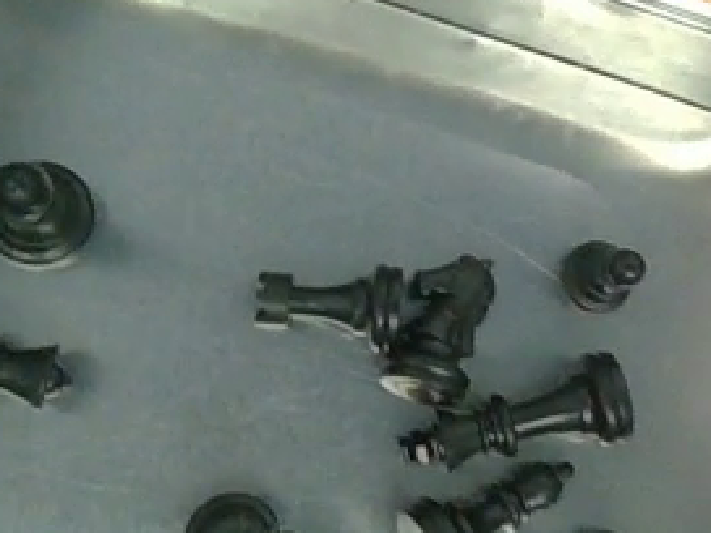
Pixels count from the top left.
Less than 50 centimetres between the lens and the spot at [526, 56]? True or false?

true

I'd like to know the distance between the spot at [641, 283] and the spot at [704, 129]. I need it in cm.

4.0 centimetres

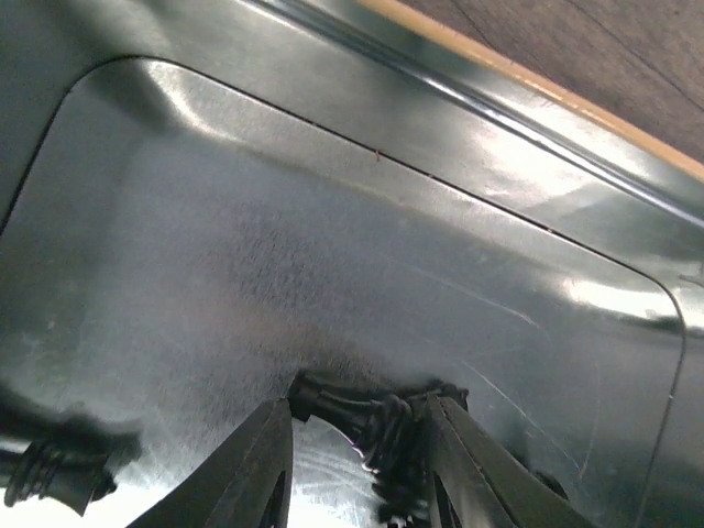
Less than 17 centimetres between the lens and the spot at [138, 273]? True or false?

true

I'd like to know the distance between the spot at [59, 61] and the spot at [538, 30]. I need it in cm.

12.4 centimetres

